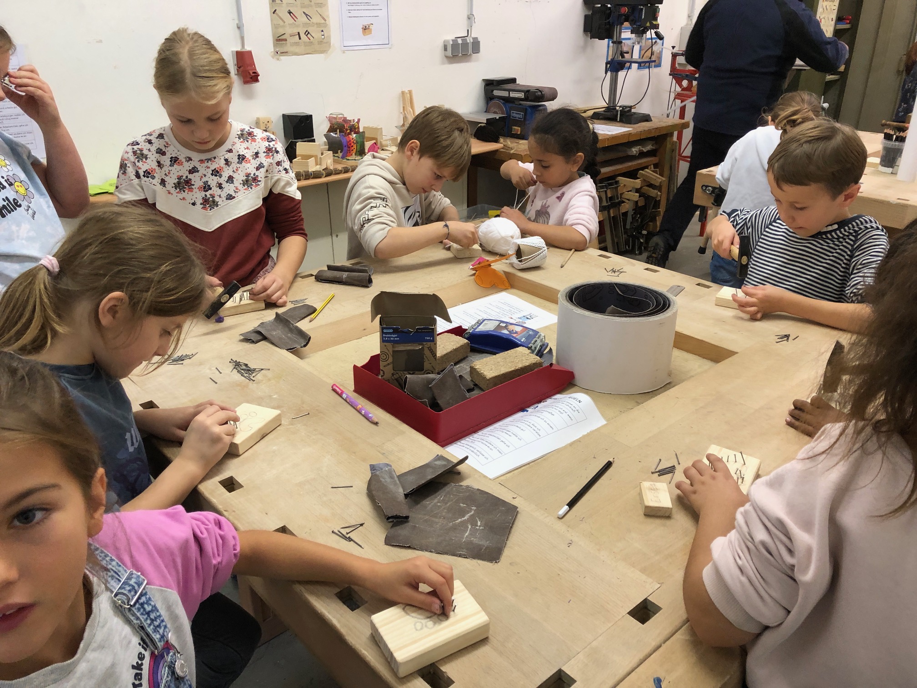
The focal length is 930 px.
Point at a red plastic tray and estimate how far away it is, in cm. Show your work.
Pixel: (465, 410)
Edges: (353, 390), (571, 381)
Size in the image = √((571 - 353)² + (390 - 381)²) = 218 px
True size ≈ 35.4 cm
Distance from the camera = focal length · true size / size in the image = 930 · 35.4 / 218 = 151.0 cm
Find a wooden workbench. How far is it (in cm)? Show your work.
Pixel: (604, 141)
Edges: (469, 169), (689, 125)
Size in the image = √((689 - 469)² + (169 - 125)²) = 224 px
True size ≈ 97.5 cm
Distance from the camera = focal length · true size / size in the image = 930 · 97.5 / 224 = 404.8 cm
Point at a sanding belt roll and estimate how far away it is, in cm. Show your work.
Pixel: (616, 336)
Edges: (557, 311), (671, 359)
Size in the image = √((671 - 557)² + (359 - 311)²) = 124 px
True size ≈ 21.3 cm
Distance from the camera = focal length · true size / size in the image = 930 · 21.3 / 124 = 159.8 cm
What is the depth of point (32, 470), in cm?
97.5
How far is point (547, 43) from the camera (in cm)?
423.7
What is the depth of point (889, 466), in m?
0.99
